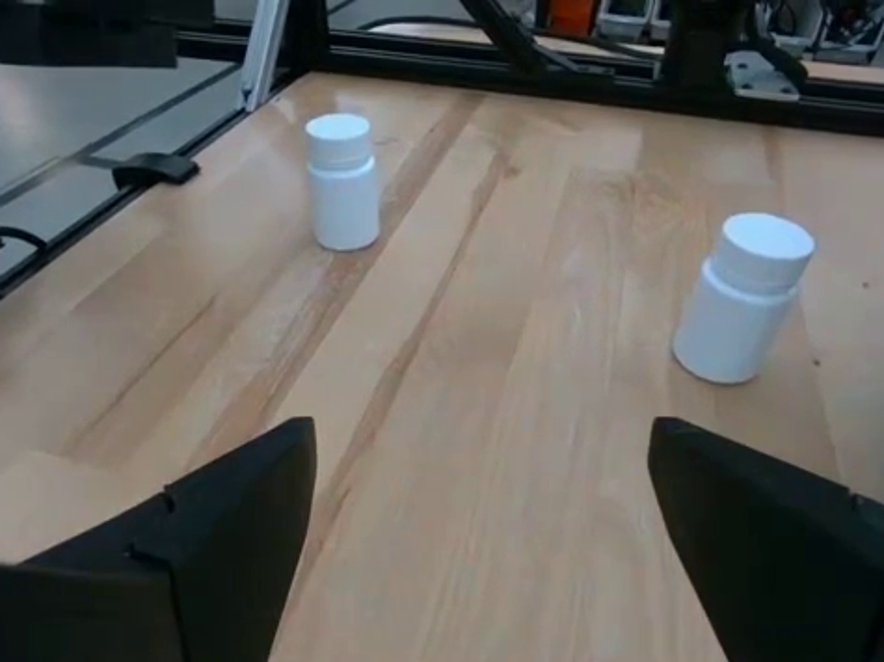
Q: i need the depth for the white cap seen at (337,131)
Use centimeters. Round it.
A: Approximately 33cm
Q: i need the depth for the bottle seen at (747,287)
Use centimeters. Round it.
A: Approximately 25cm
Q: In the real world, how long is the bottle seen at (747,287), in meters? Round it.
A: Approximately 0.08m
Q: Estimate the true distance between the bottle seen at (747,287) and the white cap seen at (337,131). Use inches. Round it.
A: Approximately 8in
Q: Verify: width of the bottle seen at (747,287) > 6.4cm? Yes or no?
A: No
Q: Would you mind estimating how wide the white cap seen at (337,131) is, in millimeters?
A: Approximately 33mm
